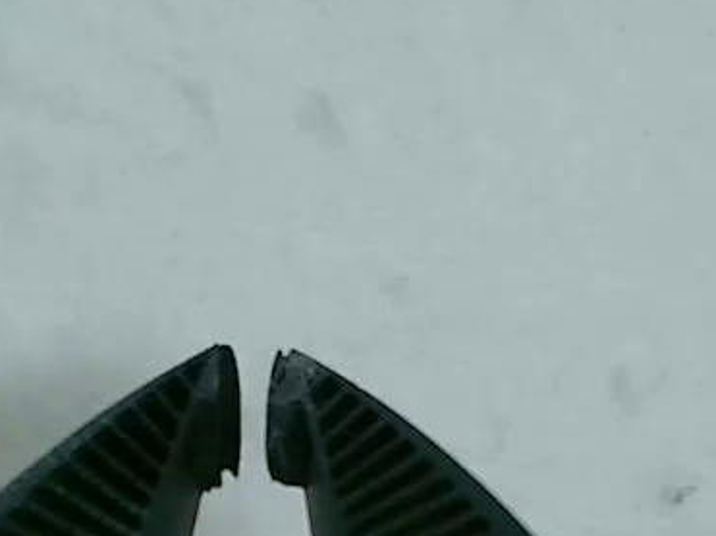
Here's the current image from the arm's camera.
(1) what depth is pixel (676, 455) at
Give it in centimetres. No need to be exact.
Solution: 16 cm.
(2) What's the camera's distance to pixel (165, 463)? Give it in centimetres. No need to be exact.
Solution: 11 cm.
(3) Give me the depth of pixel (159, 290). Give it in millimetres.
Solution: 144 mm.
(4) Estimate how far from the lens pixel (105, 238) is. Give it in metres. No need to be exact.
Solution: 0.14 m.
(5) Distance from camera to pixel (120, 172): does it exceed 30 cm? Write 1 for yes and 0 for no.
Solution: 0
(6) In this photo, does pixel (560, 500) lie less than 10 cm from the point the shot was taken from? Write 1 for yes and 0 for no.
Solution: 0
